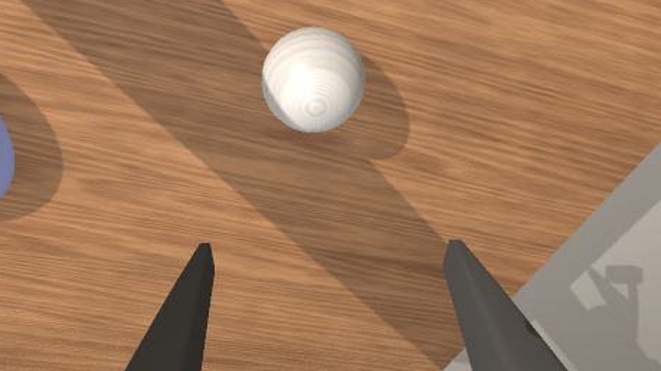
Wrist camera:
From the tips of the fingers, how far forward along the approach axis is the ball (inches)?
approximately 4.1 inches
Q: lateral offset of the spot at pixel (362,115) from the end effector's fingertips. In inches, please.
1.4 inches to the right
What lateral correction lines the TCP up with the spot at pixel (414,32) (inches)?
2.3 inches to the right
How far forward of the tool tip is the spot at pixel (249,202), along the tool axis (inches)?
approximately 6.2 inches
What is the remaining forward travel for the fingers to reach the spot at pixel (414,32) (inches)?
approximately 6.2 inches
